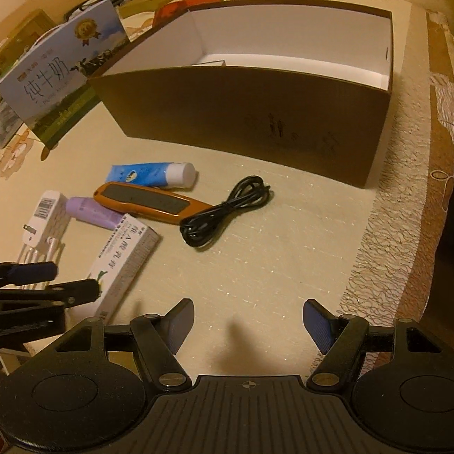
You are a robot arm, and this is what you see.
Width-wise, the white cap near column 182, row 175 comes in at 3.3 cm.
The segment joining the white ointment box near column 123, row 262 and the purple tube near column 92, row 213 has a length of 9.8 cm.
